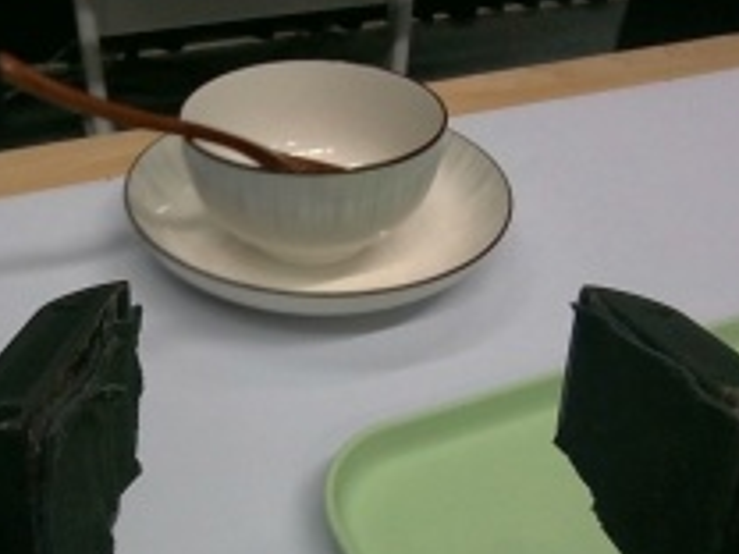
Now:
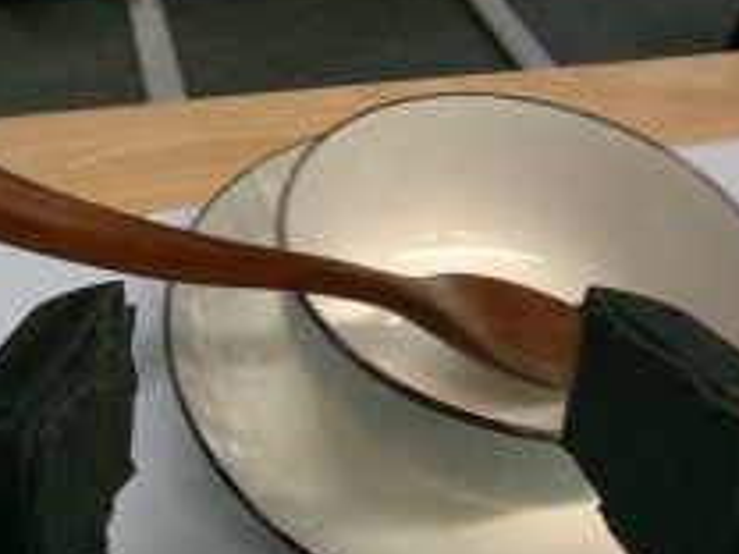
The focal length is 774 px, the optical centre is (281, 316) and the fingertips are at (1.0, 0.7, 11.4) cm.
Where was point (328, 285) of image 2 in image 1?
[207, 135]
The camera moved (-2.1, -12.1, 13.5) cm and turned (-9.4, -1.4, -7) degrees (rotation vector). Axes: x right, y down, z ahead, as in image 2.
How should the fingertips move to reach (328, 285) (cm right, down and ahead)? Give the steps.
In image 1: (207, 135)
Lens distortion: small
Without the rotation = (207, 135) rotated by (9.4, 1.4, 7) degrees = (254, -12)
Disparity in y = -12 − 285 = -297 px
Pixels from centre = -12 − 316 = -328 px
Depth = (focal length × move down − pixels from centre × move ahead) / disparity = (774 × (-12.1) − (-328) × 13.5) / (-297) = (-9365.4 − (-4428)) / (-297) = -4937.4 / (-297) = 16.6 cm
Right of the camera = (x − centre x) × depth / focal length = (328 − 281) × 16.6 / 774 = 1.0 cm
Down from the camera = (y − centre y) × depth / focal length = (285 − 316) × 16.6 / 774 = -0.7 cm
From the fingertips = (right, down, depth) − fingertips = (1.0, -0.7, 16.6) − (1.0, 0.7, 11.4) = (0.0, -1.4, 5.2) cm
Between the fingers? no
